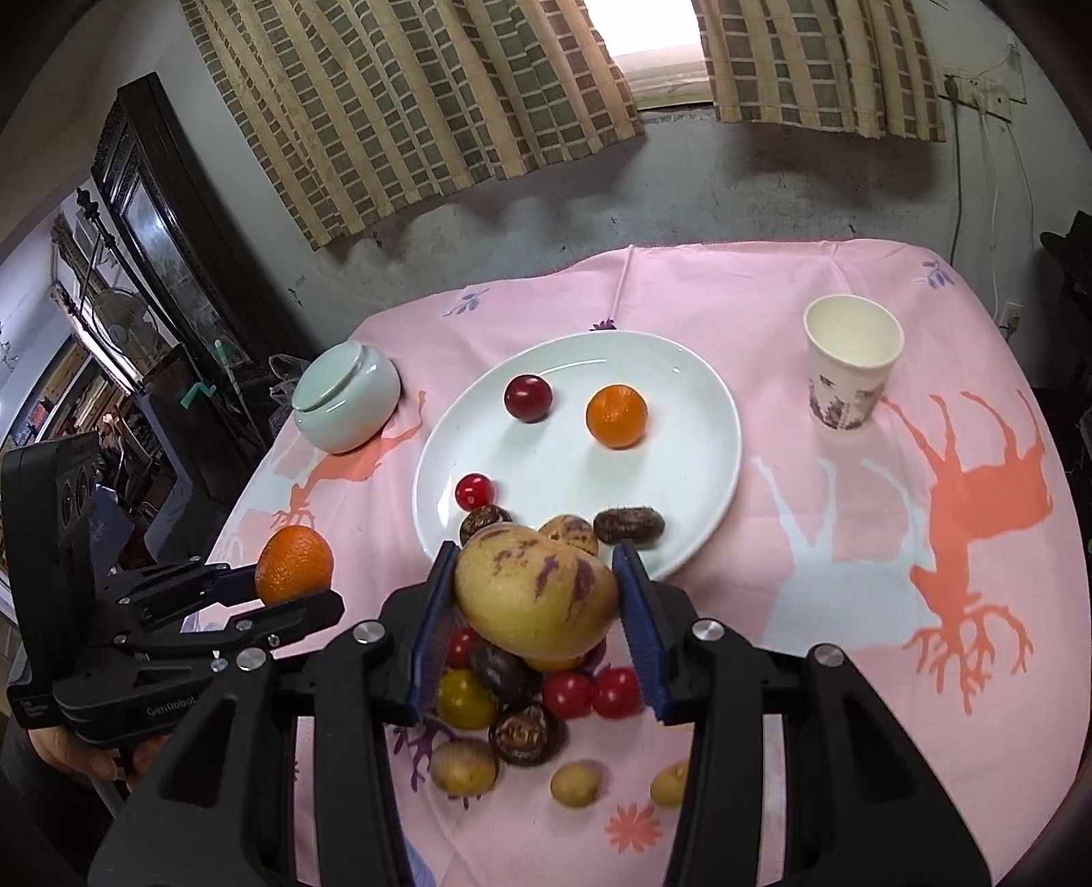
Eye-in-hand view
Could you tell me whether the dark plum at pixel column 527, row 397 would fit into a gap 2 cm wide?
no

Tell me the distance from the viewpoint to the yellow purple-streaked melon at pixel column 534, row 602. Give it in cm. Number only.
9.6

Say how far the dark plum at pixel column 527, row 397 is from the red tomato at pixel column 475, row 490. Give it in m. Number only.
0.092

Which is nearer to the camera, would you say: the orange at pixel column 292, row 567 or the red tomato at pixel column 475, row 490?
orange

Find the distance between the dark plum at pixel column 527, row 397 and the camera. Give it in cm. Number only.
35.0

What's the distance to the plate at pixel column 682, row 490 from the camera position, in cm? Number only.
27.6

